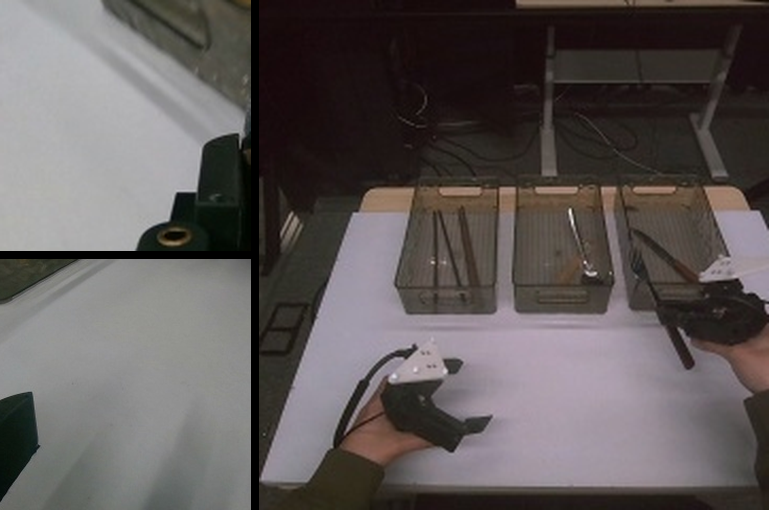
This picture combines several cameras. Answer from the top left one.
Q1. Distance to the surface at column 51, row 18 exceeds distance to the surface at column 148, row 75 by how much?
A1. 54 millimetres behind.

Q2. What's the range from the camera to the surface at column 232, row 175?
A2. Close to 77 millimetres.

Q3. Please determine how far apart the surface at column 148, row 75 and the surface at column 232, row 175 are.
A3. Estimated: 187 millimetres.

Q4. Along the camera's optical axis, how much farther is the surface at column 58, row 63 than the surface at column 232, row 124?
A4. By about 62 millimetres.

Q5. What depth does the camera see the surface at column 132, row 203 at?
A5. Its depth is about 214 millimetres.

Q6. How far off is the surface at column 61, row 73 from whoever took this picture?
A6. About 279 millimetres from the camera.

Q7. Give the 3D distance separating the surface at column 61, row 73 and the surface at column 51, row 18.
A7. That's roughly 55 millimetres.

